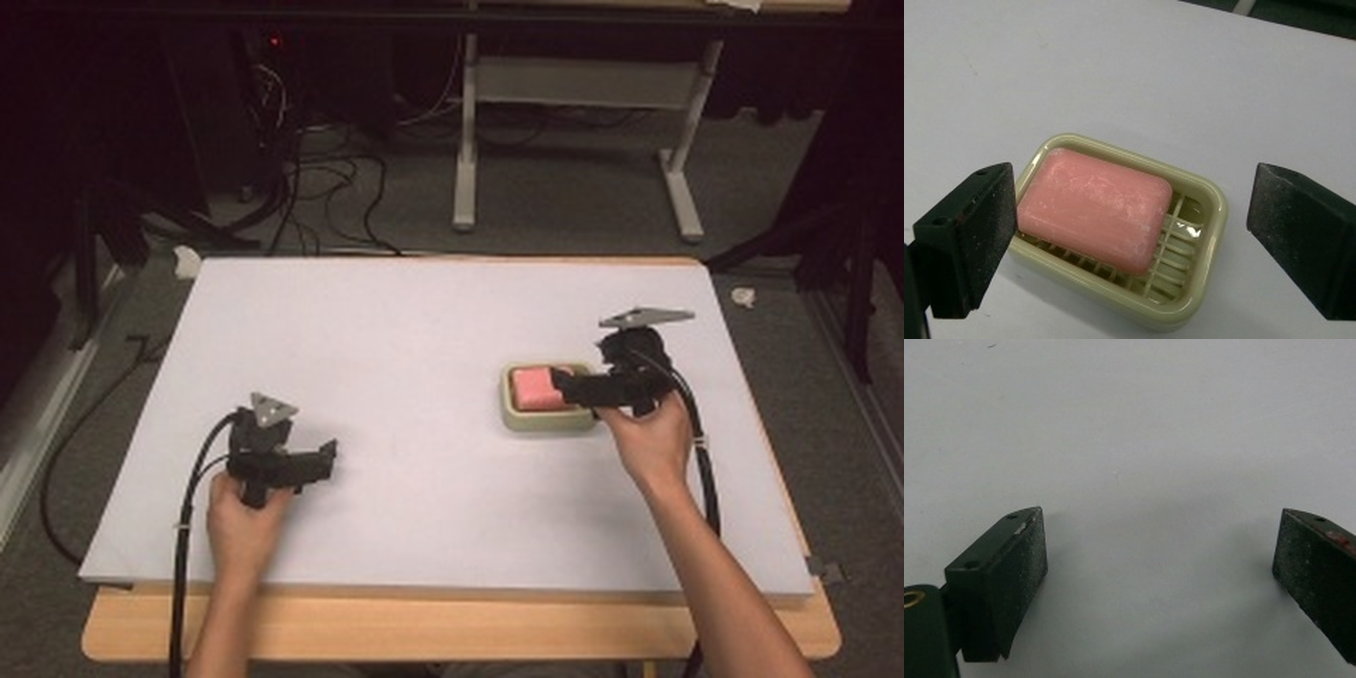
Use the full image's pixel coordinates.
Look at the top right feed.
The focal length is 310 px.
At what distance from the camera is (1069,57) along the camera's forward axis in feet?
0.943

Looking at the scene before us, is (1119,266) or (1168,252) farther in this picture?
(1168,252)

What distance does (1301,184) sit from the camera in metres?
0.085

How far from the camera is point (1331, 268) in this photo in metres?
0.072

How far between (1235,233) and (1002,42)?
0.906 ft

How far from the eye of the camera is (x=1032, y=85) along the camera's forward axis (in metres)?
0.270

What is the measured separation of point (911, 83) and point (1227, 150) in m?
0.286

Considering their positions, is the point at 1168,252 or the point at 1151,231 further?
the point at 1168,252

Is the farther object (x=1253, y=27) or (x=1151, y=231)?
(x=1253, y=27)

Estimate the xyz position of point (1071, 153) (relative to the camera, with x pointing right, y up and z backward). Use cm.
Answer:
(-3.4, 0.9, -17.8)

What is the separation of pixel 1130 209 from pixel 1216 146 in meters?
0.106

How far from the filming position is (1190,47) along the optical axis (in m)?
0.292

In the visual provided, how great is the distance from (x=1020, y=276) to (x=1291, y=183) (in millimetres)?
162

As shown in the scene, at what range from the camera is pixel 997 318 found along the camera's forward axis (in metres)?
0.173

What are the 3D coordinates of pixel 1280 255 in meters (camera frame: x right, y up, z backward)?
(0.042, -0.024, -0.089)

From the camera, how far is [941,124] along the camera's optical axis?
0.247 metres

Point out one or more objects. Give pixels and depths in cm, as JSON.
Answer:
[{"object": "white tabletop", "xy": [914, 85], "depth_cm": 27.1}]

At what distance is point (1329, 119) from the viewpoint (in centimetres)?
24.8
